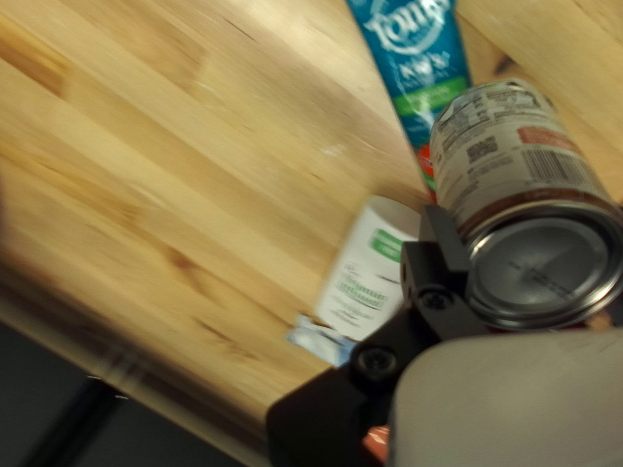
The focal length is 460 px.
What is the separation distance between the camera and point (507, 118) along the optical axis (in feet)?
0.499

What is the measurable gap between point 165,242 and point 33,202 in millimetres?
129

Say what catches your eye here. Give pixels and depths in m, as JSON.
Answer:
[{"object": "teal tube", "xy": [419, 74], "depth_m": 0.231}, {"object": "labelled can", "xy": [523, 156], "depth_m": 0.135}]

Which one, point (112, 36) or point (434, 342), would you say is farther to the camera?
point (112, 36)

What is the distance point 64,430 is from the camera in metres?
0.577

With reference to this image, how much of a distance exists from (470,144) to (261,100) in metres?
0.175

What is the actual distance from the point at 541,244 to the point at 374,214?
17.1 centimetres

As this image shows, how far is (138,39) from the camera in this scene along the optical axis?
297mm

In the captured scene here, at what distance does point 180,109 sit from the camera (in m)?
0.319

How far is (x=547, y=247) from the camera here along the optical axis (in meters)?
0.120

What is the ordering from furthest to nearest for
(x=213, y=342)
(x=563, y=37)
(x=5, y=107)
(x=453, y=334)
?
(x=213, y=342) → (x=5, y=107) → (x=563, y=37) → (x=453, y=334)

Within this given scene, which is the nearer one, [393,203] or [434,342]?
[434,342]

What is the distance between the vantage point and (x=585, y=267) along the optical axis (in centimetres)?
11.5

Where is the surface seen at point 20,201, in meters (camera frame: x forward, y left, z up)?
(0.433, 0.261, 0.028)

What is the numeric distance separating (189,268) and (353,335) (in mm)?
160

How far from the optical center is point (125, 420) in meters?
0.613

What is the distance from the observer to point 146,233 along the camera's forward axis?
1.334 feet

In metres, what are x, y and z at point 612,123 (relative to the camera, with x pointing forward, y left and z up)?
(0.238, -0.162, 0.059)
